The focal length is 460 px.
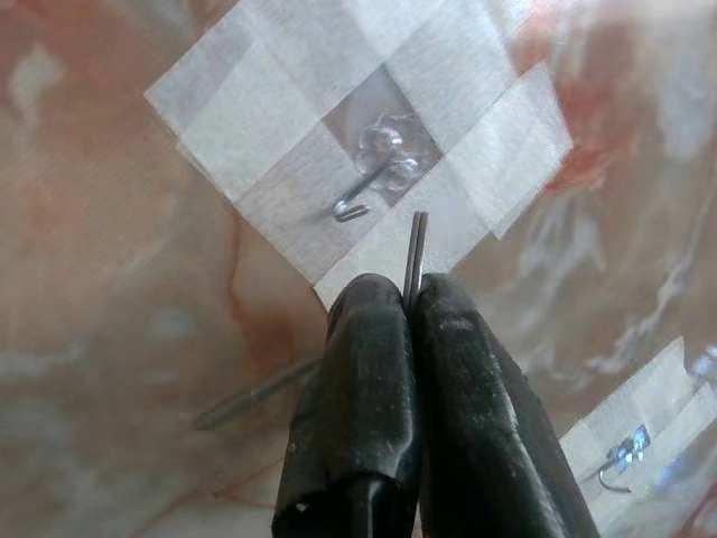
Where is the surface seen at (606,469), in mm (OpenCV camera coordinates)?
(125, 104, 225)

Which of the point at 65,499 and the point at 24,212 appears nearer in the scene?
the point at 24,212

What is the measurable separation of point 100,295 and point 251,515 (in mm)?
94

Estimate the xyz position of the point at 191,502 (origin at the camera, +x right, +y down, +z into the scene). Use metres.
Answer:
(-0.054, 0.078, 0.145)

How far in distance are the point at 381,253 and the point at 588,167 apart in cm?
8.0

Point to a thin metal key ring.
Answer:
[416,249]

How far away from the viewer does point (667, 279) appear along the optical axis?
0.622ft

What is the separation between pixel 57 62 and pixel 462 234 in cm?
11.3

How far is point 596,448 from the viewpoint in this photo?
0.707ft

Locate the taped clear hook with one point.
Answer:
(375, 172)

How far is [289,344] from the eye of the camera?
0.447 feet

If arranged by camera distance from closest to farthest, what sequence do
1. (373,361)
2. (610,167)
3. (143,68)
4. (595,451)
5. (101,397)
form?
(373,361) → (143,68) → (101,397) → (610,167) → (595,451)

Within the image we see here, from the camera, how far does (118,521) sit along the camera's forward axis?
139mm

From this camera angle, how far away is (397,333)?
68 mm

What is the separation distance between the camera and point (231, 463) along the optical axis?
0.145 m

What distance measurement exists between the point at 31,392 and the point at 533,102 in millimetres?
162

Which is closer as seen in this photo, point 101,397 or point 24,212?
point 24,212

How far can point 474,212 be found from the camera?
0.143m

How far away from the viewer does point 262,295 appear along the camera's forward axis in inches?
5.06
